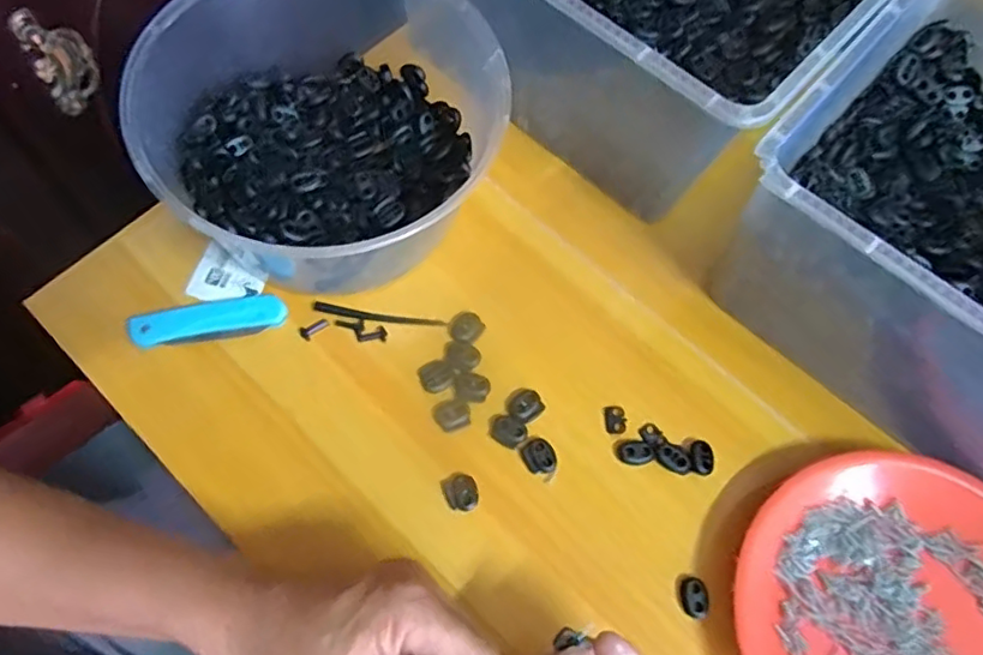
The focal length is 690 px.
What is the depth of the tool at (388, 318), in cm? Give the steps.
Edges: (311, 306), (446, 327)
Actual span parallel to the image plane ≈ 9.2 cm
Span in pixels = sqrt((446 - 311)^2 + (327 - 306)^2) = 137 px
Depth = focal length * actual span / span in pixels = 690 * 9.2 / 137 = 46.3 cm
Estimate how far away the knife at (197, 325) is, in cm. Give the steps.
Edges: (127, 332), (288, 309)
Actual span parallel to the image plane ≈ 10.7 cm
Span in pixels = sqrt((288 - 127)^2 + (332 - 309)^2) = 163 px
Depth = focal length * actual span / span in pixels = 690 * 10.7 / 163 = 45.3 cm
